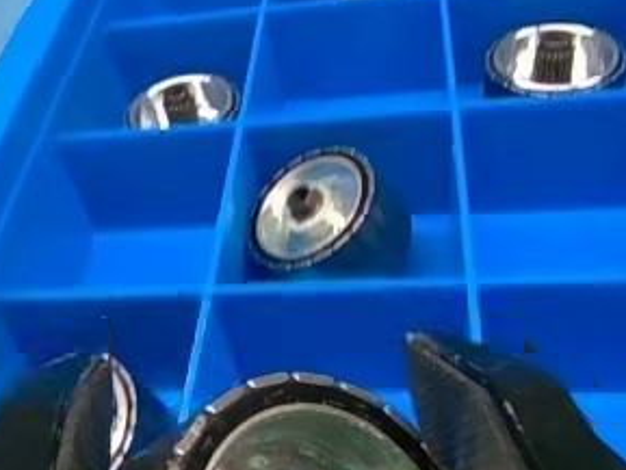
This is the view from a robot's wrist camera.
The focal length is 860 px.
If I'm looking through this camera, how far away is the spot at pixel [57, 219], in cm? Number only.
21.3

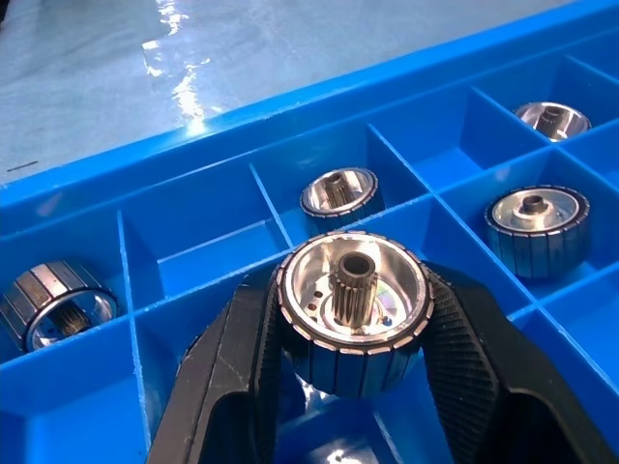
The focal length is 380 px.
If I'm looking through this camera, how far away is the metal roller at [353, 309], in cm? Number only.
7.8

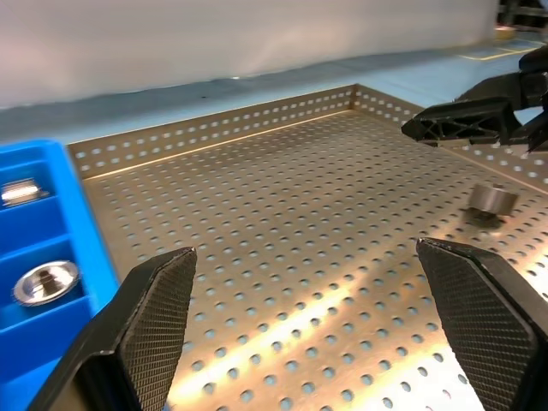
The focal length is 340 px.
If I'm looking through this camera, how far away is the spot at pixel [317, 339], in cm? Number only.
20.8

